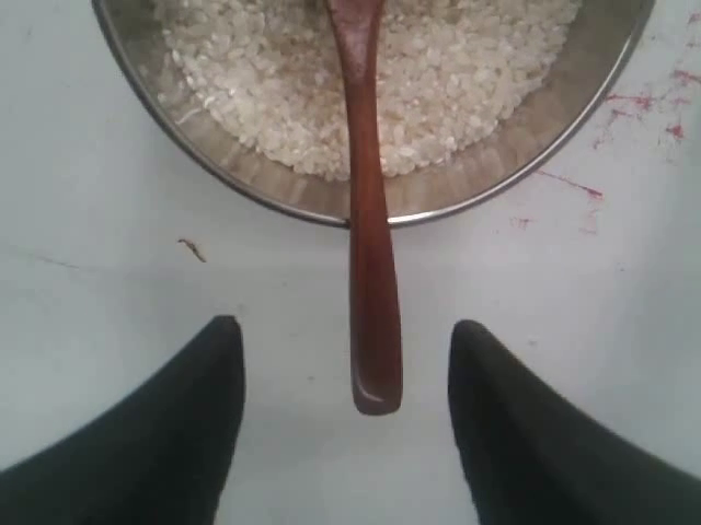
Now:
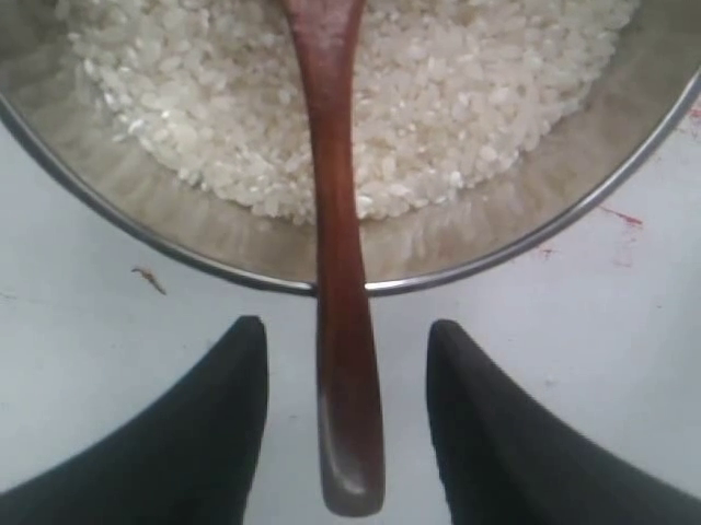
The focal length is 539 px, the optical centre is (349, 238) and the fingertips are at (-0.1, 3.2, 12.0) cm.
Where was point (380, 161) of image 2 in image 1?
[392, 129]
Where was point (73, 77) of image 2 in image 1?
[162, 64]
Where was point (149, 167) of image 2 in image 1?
[218, 134]
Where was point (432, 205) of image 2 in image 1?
[432, 165]
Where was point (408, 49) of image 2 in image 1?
[412, 42]
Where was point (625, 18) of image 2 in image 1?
[573, 14]
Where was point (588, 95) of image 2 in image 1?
[548, 75]
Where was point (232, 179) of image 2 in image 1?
[280, 144]
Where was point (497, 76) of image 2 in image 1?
[480, 61]
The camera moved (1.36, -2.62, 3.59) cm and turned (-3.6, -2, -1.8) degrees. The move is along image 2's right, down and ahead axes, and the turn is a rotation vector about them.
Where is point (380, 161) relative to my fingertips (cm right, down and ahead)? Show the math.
In image 1: (392, 129)
Lens distortion: small
Without the rotation = (392, 129) rotated by (3.6, 2, 1.8) degrees = (416, 95)
Parallax in y = 95 - 161 = -66 px
Pixels from centre = 95 - 238 = -143 px
Depth = (focal length × move down - pixels from centre × move ahead) / parallax = (539 × (-2.62) - (-143) × 3.59) / (-66) = (-1412.18 - (-513.37)) / (-66) = -898.81 / (-66) = 13.6 cm
Right of the camera = (x - centre x) × depth / focal length = (380 - 349) × 13.6 / 539 = 0.8 cm
Down from the camera = (y - centre y) × depth / focal length = (161 - 238) × 13.6 / 539 = -1.9 cm
Offset = (right, down, depth) - fingertips = (0.8, -1.9, 13.6) - (-0.1, 3.2, 12.0) = (0.9, -5.1, 1.6) cm
Between the fingers? no
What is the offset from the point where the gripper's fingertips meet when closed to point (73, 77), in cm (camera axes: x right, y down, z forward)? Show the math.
In image 1: (162, 64)
Lens distortion: small
Without the rotation = (162, 64) rotated by (3.6, 2, 1.8) degrees = (185, 22)
Parallax in x = 185 - 73 = 112 px
Pixels from centre = 185 - 349 = -164 px
Depth = (focal length × move right - pixels from centre × move ahead) / parallax = (539 × 1.36 - (-164) × 3.59) / 112 = (733.04 - (-588.76)) / 112 = 1321.8 / 112 = 11.8 cm
Right of the camera = (x - centre x) × depth / focal length = (73 - 349) × 11.8 / 539 = -6.0 cm
Down from the camera = (y - centre y) × depth / focal length = (77 - 238) × 11.8 / 539 = -3.5 cm
Offset = (right, down, depth) - fingertips = (-6.0, -3.5, 11.8) - (-0.1, 3.2, 12.0) = (-5.9, -6.7, -0.2) cm
Between the fingers? no
